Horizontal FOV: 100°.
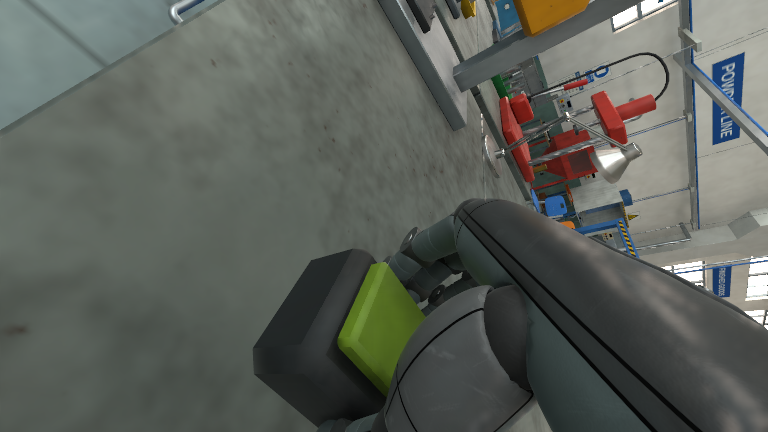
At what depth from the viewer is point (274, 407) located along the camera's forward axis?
0.866 ft

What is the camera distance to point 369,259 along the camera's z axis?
0.176 m

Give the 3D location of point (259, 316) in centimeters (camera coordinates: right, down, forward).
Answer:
(-10.6, 8.6, 27.5)

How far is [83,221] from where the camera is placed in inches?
7.77

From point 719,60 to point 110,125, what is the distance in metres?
8.855

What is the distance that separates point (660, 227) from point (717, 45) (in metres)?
5.020

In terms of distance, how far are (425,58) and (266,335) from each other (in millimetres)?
777

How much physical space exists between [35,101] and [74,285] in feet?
3.440

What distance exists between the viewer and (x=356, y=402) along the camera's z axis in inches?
5.72

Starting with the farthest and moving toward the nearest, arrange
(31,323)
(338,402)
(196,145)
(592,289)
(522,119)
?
(522,119), (196,145), (31,323), (338,402), (592,289)

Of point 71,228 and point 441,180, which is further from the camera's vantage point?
point 441,180

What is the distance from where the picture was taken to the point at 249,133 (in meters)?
0.320

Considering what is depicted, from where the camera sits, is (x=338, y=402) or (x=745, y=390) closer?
(x=745, y=390)

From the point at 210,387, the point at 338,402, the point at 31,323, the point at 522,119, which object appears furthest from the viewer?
the point at 522,119

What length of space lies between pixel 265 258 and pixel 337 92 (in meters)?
0.286

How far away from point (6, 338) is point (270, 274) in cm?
15.9

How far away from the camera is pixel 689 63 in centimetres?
551.3

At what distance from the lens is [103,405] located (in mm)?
182

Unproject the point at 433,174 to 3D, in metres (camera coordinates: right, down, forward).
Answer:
(0.107, -0.090, 0.697)

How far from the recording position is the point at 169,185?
0.244m

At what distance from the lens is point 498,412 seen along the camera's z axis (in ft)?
0.262

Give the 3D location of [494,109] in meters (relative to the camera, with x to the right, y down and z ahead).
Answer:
(0.560, -0.540, 1.631)
